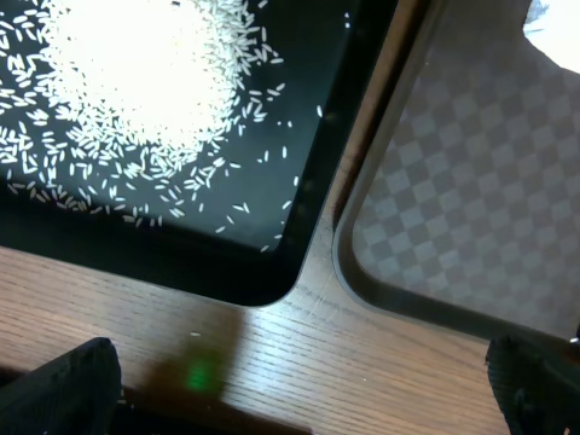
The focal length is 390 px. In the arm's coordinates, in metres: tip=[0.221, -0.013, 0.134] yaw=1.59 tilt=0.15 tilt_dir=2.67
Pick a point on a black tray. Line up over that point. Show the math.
Black tray: pixel (195, 260)
Spot straight below the gripper: (282, 199)
Error right in the image ≈ -0.053 m
Error up in the image ≈ -0.036 m
Image right, in the arm's axes = (cos(yaw), sin(yaw)) = (cos(1.59), sin(1.59)) = (-0.019, 1.000)
Image up, in the arm's axes = (-sin(yaw), cos(yaw)) = (-1.000, -0.019)
Move = error right × image right + error up × image up = -0.053 × (-0.019, 1.000) + (-0.036) × (-1.000, -0.019) = (0.037, -0.052) m
New position = tip + move = (0.221, -0.013) + (0.037, -0.052) = (0.258, -0.065) m
Length of the move = √(0.037² + (-0.052)²) = 0.064 m
Lined up to begin with (within 0.02 m)? 0.064 ≥ 0.02, so no
